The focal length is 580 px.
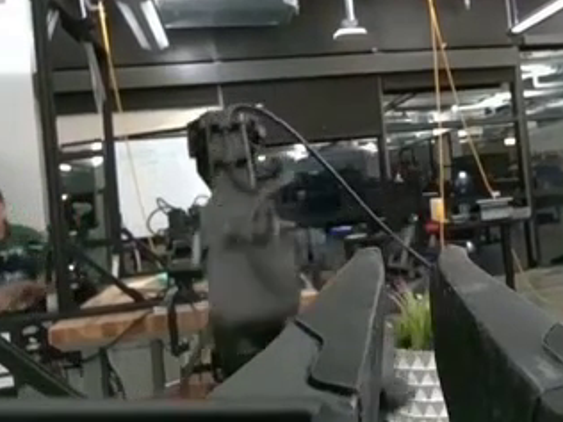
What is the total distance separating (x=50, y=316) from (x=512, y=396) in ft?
6.167

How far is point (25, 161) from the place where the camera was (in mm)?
3908

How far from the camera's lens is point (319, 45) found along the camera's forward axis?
461.4cm

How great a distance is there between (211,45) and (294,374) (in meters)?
4.772

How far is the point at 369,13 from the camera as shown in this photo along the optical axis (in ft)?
15.134

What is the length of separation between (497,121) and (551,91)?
1.801ft

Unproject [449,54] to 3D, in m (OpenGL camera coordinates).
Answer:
(1.402, 1.305, -4.619)

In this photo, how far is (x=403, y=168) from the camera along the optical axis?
182.27 inches

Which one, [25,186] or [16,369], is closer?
[16,369]

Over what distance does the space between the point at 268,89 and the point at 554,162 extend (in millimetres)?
2467

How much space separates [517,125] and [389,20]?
1.386 m

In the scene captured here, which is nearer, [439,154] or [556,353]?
[556,353]

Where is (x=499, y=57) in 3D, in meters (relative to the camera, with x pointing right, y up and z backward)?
(1.835, 1.288, -4.610)

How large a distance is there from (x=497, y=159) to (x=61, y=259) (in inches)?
141.86

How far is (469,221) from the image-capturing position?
12.372 feet

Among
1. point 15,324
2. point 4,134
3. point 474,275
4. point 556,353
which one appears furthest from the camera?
point 4,134

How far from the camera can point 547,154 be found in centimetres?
461.8

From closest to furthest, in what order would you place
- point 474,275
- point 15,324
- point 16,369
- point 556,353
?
point 556,353 → point 474,275 → point 16,369 → point 15,324

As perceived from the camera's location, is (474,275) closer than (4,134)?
Yes

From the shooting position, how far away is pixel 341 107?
181.96 inches

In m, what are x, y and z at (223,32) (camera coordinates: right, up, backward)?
(-0.442, 1.413, -4.621)

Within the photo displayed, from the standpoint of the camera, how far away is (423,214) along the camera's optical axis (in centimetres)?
365.2

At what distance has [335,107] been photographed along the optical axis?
4.623m
